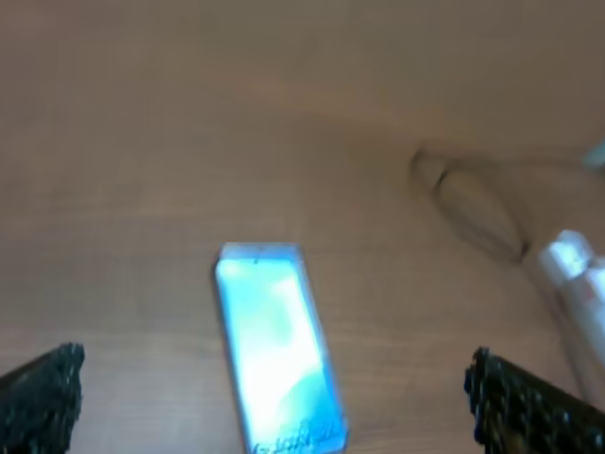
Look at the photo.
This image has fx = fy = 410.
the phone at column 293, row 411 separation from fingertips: 21 cm
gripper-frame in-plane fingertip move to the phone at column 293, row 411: 1 cm to the right and 16 cm down
